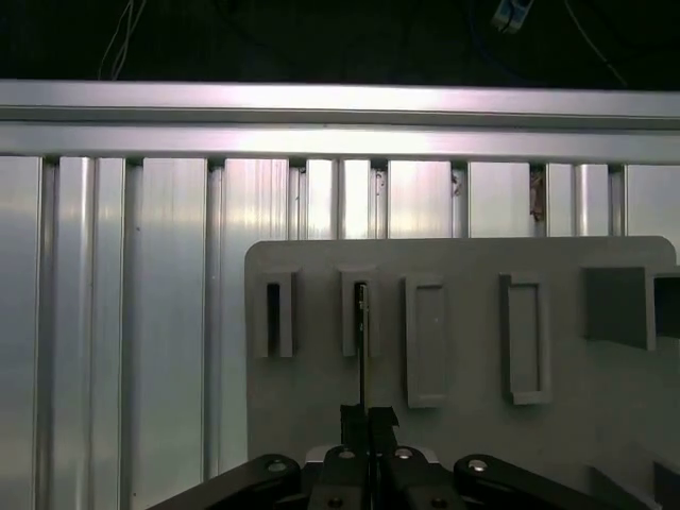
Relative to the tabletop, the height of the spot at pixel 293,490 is 0.102 metres.
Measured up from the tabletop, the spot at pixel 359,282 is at 0.028 metres.
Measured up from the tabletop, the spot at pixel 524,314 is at 0.017 metres.
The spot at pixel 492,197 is 0.000 metres above the tabletop.
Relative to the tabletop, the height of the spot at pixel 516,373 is 0.017 metres.
